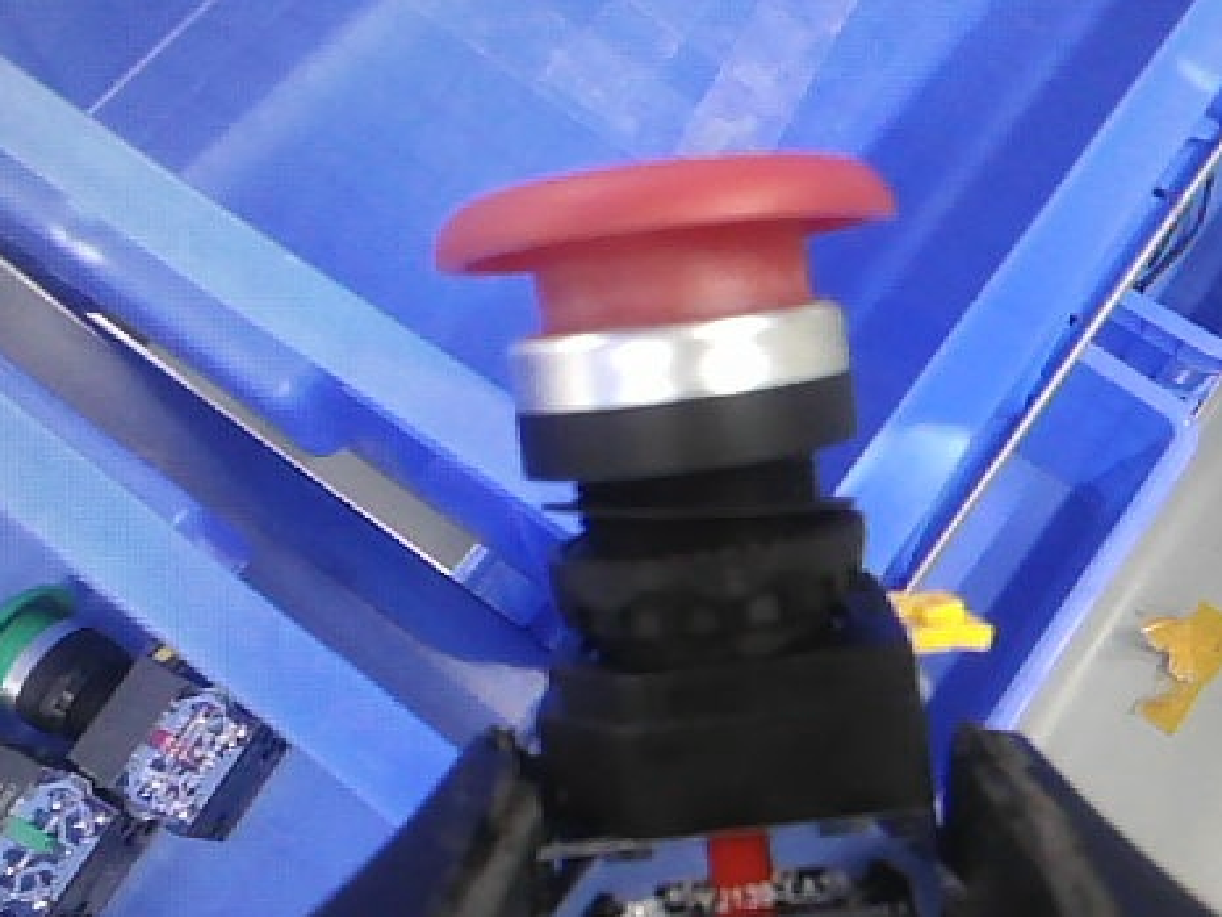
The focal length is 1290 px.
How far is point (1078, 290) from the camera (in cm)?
24.0
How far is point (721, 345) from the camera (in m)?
0.107
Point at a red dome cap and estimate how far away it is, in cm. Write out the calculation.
Position in the image: (697, 237)
Edges: (440, 267), (871, 219)
Apparent span = √((871 - 440)² + (267 - 219)²) = 434 px
True span ≈ 3.8 cm
Distance from the camera = focal length · true span / apparent span = 1290 · 3.8 / 434 = 11.3 cm
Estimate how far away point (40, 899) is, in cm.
32.4
